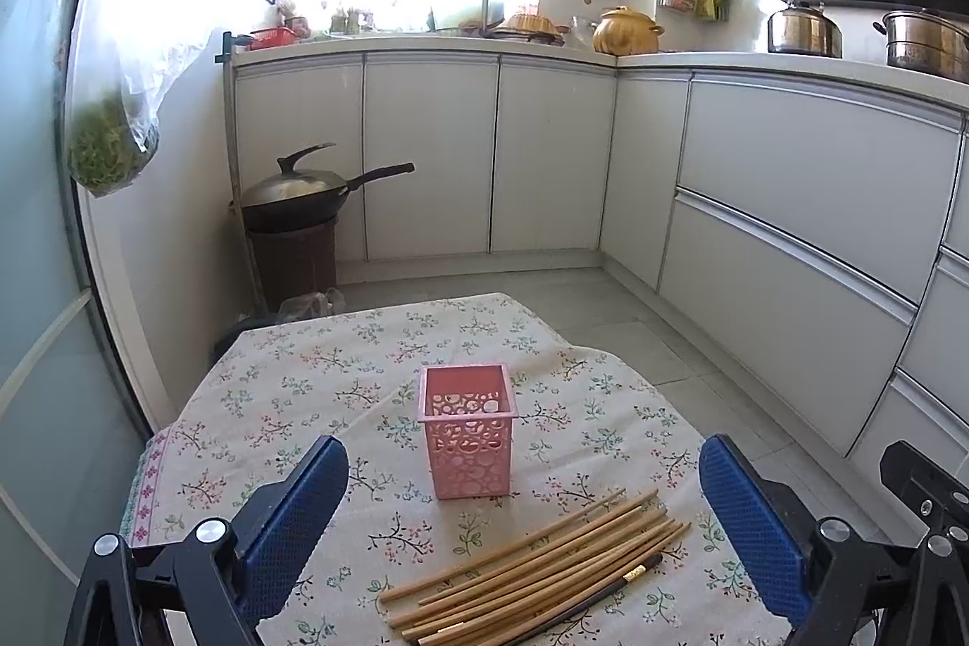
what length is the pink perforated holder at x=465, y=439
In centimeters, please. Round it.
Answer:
12 cm.
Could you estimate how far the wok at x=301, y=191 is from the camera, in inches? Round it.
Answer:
Roughly 36 in from the viewpoint.
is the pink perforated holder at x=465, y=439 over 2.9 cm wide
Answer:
Yes.
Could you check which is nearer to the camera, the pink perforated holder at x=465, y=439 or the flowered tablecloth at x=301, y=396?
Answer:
The closer one is the pink perforated holder.
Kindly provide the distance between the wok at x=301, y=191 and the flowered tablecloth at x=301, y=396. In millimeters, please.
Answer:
It's about 646 mm.
